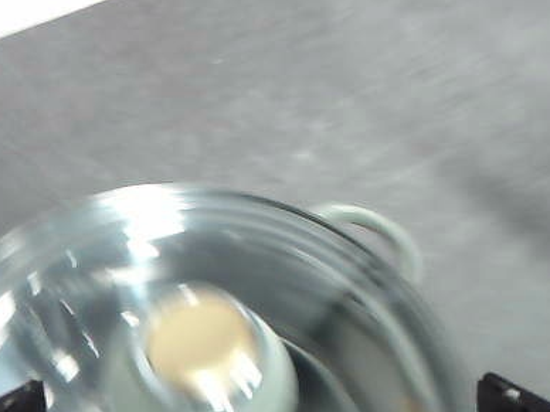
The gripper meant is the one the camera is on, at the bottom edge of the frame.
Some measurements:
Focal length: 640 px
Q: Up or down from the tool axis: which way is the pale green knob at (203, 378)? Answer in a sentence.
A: In the end effector's frame, pointing straight at the pale green knob at (203, 378) requires the gripper to move down.
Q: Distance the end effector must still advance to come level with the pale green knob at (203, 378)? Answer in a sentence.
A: The axial distance from the jaws to the pale green knob at (203, 378) is 7.9 cm.
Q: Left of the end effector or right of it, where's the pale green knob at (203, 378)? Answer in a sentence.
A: Relative to the end effector, the pale green knob at (203, 378) falls on the left.
